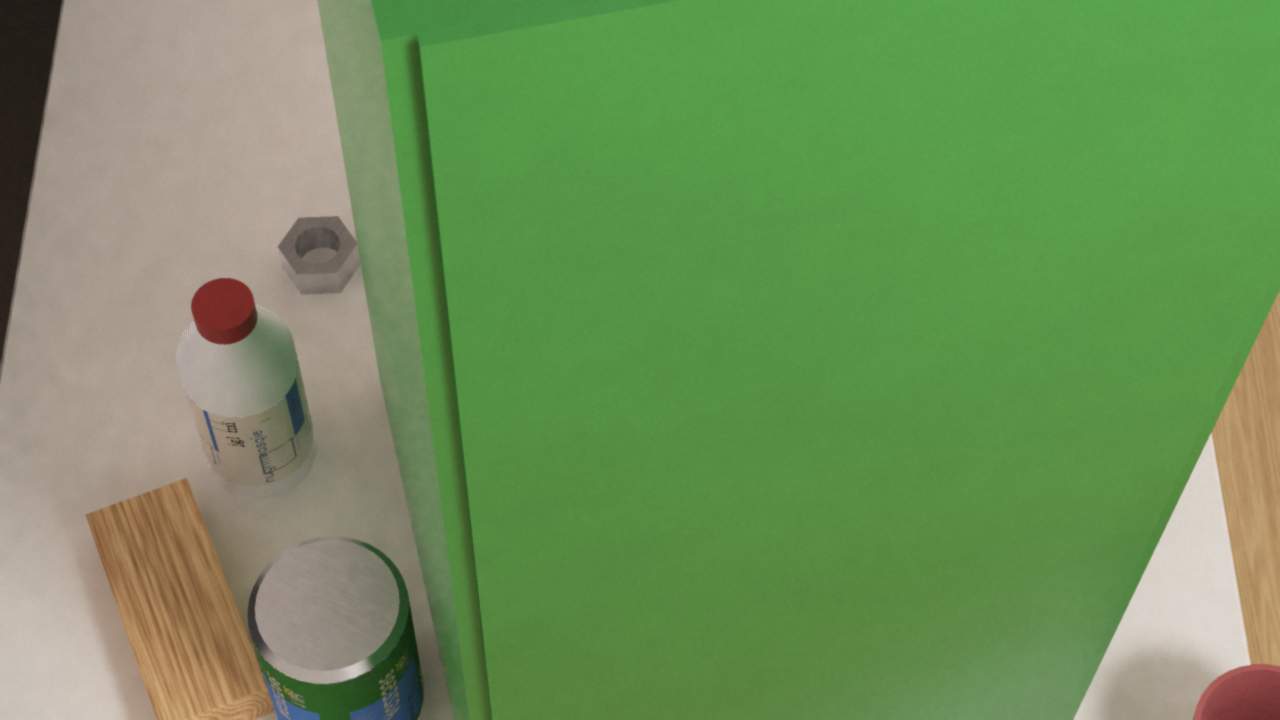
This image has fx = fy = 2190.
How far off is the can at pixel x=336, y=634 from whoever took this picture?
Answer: 0.996 m from the camera.
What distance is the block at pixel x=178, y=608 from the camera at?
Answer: The camera is 1.088 m from the block at pixel x=178, y=608.
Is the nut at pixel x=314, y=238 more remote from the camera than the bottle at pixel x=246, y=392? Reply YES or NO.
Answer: YES
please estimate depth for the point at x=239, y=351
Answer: Approximately 1.057 m.
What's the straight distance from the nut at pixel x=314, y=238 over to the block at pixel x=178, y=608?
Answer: ~0.244 m
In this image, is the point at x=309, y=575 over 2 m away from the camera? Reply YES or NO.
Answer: NO
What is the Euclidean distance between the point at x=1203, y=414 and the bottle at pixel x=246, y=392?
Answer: ~0.489 m
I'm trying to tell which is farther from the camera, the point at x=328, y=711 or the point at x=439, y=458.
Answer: The point at x=328, y=711 is further.
